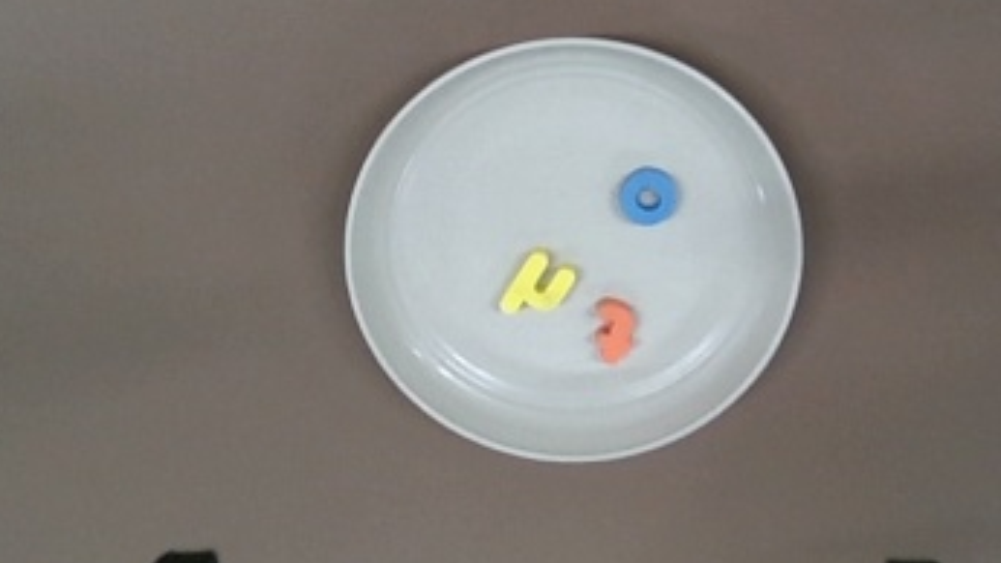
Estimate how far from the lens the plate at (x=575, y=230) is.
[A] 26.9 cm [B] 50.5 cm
[B] 50.5 cm
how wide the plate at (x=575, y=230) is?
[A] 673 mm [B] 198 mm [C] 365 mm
[B] 198 mm
